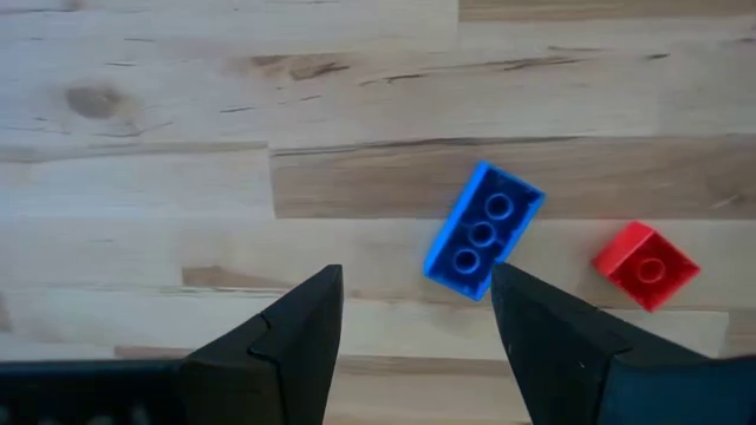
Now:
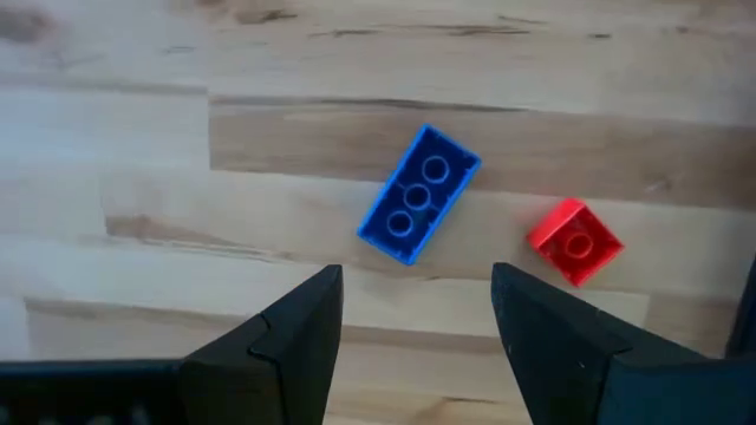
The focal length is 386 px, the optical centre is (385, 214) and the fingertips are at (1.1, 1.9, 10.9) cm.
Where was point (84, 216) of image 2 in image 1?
[162, 269]
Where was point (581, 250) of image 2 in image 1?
[653, 275]
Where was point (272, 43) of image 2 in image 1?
[326, 94]
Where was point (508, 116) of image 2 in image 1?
[565, 144]
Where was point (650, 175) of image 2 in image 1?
[719, 191]
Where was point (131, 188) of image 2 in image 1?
[203, 241]
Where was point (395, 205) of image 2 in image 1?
[460, 243]
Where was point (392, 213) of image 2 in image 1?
[458, 251]
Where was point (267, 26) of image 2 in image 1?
[321, 79]
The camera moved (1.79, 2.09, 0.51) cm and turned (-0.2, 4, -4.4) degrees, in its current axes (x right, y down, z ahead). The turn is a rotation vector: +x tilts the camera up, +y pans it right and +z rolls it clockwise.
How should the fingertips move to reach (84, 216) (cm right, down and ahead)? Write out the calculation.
Match in image 1: (162, 269)
Lens distortion: small
With the camera's turn undone = (162, 269) rotated by (0.2, -4, 4.4) degrees = (121, 251)
Disparity in x = 121 − 84 = 37 px
Pixels from centre = 121 − 385 = -264 px
Depth = (focal length × move right − pixels from centre × move ahead) ÷ disparity = (386 × 1.79 − (-264) × 0.51) ÷ 37 = (690.94 − (-134.64)) ÷ 37 = 825.58 ÷ 37 = 22.3 cm
Right of the camera ≈ -17.7 cm
Down from the camera ≈ 0.2 cm
Offset = (right, down, depth) − fingertips = (-17.7, 0.2, 22.3) − (1.1, 1.9, 10.9) = (-18.8, -1.7, 11.4) cm
Is that point where the fingertips would close? no
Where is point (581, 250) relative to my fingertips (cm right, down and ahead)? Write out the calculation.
Match in image 1: (653, 275)
Lens distortion: small
With the camera's turn undone = (653, 275) rotated by (0.2, -4, 4.4) degrees = (610, 289)
Disparity in y = 289 − 250 = 39 px
Pixels from centre = 289 − 214 = 75 px
Depth = (focal length × move down − pixels from centre × move ahead) ÷ disparity = (386 × 2.09 − 75 × 0.51) ÷ 39 = (806.74 − 38.25) ÷ 39 = 768.49 ÷ 39 = 19.7 cm
Right of the camera = (x − centre x) × depth ÷ focal length = (581 − 385) × 19.7 ÷ 386 = 10.0 cm
Down from the camera = (y − centre y) × depth ÷ focal length = (250 − 214) × 19.7 ÷ 386 = 1.8 cm
Offset = (right, down, depth) − fingertips = (10.0, 1.8, 19.7) − (1.1, 1.9, 10.9) = (8.9, -0.1, 8.8) cm
Is that point where the fingertips would close? no
